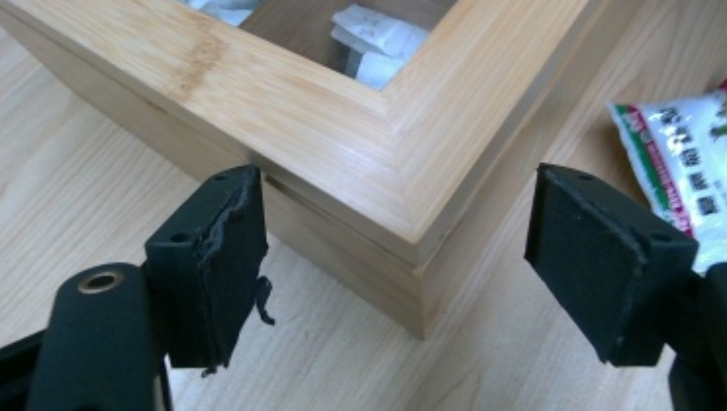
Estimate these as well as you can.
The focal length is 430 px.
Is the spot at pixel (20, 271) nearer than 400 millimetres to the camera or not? yes
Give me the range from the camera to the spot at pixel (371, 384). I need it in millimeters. 145
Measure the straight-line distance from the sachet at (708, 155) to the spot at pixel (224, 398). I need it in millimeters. 195
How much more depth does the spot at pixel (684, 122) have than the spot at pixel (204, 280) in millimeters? 86
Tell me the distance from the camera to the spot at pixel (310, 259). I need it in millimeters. 163
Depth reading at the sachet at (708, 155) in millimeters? 153
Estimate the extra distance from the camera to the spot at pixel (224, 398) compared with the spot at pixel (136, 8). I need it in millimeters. 30
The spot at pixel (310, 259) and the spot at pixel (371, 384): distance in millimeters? 50
